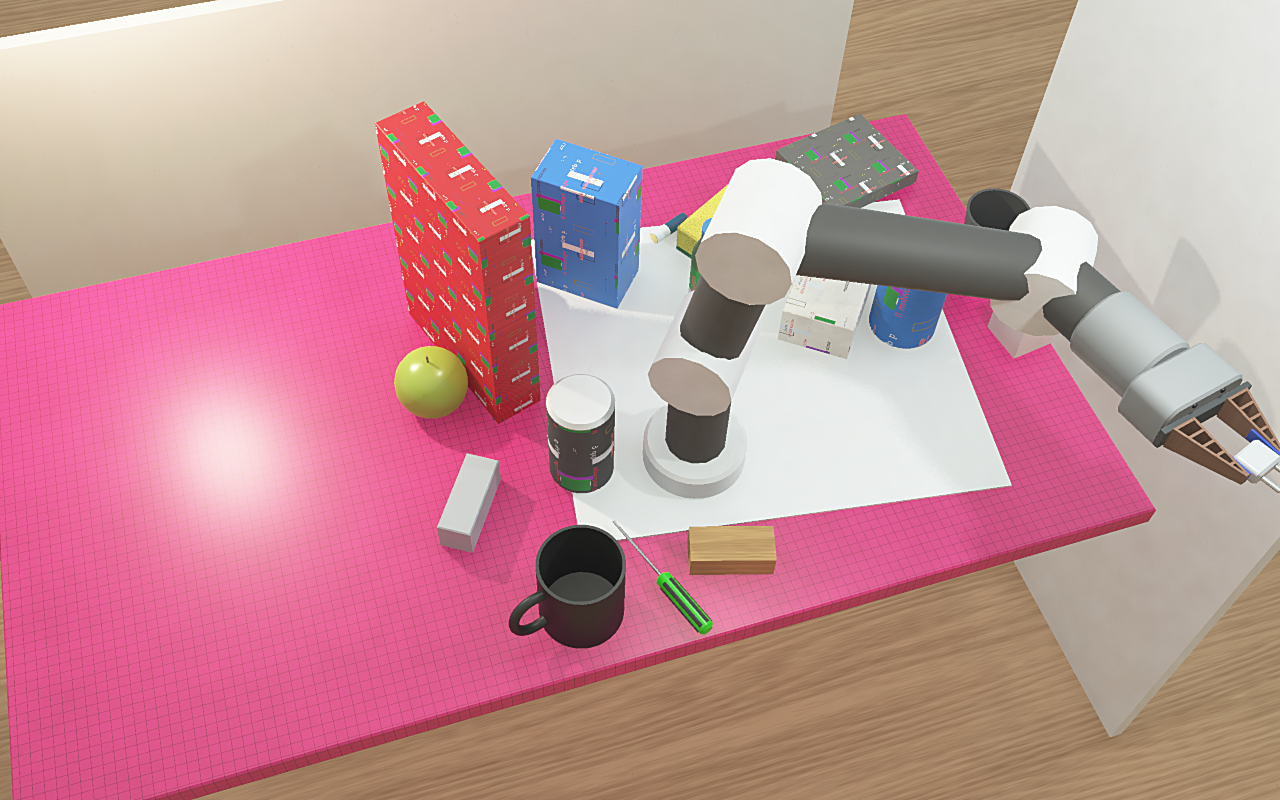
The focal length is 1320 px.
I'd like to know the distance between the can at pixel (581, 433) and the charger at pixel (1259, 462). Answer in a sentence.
It comes to 0.6m.

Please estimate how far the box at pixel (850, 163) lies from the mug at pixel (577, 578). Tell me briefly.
0.6m

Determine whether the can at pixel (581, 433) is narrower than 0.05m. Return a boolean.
false

